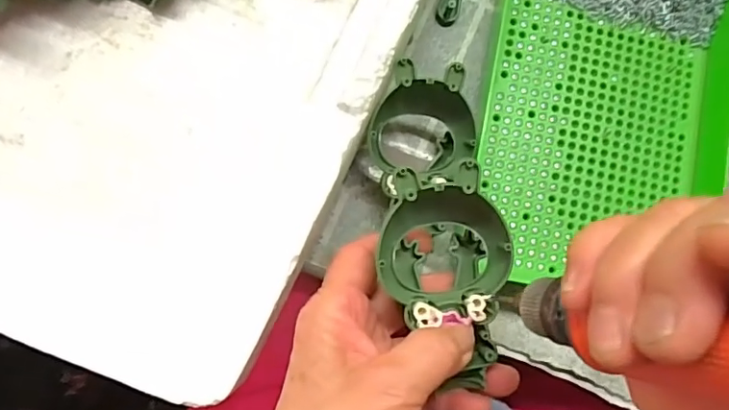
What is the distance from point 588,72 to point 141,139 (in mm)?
263

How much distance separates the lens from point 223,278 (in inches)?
10.35

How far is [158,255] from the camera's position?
272 millimetres

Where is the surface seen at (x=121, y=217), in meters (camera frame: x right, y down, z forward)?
(-0.121, 0.006, 0.279)

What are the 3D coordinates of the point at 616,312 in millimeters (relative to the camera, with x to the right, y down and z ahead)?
(66, 28, 135)

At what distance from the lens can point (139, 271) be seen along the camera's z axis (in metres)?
0.27

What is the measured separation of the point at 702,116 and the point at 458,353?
0.772 feet

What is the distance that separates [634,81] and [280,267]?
0.817 ft

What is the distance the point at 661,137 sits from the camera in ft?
1.07

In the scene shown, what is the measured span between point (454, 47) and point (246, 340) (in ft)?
0.71

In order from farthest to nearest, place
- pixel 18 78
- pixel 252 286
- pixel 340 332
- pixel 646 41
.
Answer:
1. pixel 646 41
2. pixel 18 78
3. pixel 252 286
4. pixel 340 332

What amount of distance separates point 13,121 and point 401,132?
0.21 m

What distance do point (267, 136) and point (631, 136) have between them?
22.1cm

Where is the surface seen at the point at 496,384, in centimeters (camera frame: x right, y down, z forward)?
(6.1, 8.3, 24.3)

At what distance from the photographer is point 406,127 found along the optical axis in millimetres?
331

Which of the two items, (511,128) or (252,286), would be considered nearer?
(252,286)

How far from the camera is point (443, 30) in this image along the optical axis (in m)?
0.34

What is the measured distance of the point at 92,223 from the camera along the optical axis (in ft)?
0.91

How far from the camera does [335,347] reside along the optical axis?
8.82 inches

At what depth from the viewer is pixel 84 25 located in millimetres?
300

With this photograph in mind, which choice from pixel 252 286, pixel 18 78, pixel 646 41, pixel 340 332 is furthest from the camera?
pixel 646 41

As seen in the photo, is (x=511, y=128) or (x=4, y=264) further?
(x=511, y=128)

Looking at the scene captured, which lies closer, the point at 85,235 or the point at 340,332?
the point at 340,332
